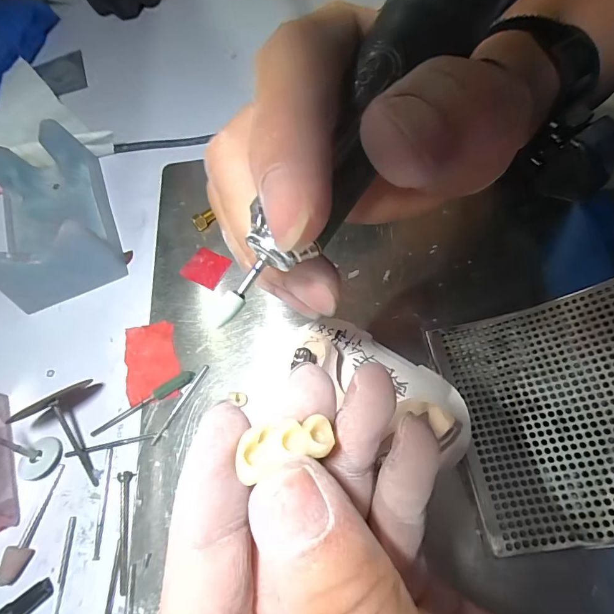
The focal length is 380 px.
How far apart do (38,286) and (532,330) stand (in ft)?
0.86

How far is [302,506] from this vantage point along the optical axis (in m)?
0.08

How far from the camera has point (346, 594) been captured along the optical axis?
7.7 cm

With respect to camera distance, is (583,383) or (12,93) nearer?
(583,383)

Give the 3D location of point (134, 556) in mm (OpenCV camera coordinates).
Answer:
(-74, 107, 177)

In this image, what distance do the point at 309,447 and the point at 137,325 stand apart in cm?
16.4

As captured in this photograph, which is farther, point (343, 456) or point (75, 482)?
point (75, 482)

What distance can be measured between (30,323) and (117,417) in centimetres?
8.6

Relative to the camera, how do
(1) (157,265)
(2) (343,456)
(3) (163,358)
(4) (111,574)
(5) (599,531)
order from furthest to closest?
(1) (157,265) → (3) (163,358) → (4) (111,574) → (5) (599,531) → (2) (343,456)

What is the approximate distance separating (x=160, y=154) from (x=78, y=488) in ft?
0.70

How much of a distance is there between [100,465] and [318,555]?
15.3 centimetres

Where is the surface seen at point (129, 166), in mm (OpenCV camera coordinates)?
(-127, -102, 272)

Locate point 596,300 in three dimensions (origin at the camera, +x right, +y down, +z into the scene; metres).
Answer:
(0.133, -0.004, 0.168)

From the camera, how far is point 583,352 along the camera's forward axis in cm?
16.8

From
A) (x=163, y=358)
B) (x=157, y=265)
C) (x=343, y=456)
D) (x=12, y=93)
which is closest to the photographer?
(x=343, y=456)

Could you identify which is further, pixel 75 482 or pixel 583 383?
pixel 75 482

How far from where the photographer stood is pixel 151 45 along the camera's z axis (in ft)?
1.34

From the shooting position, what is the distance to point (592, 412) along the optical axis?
6.37 inches

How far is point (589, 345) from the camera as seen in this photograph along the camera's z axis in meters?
0.17

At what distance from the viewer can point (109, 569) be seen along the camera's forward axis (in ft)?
0.58

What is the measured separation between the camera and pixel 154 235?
24.5cm

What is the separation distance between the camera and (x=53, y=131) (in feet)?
0.78

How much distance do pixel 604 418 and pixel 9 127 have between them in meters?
0.41
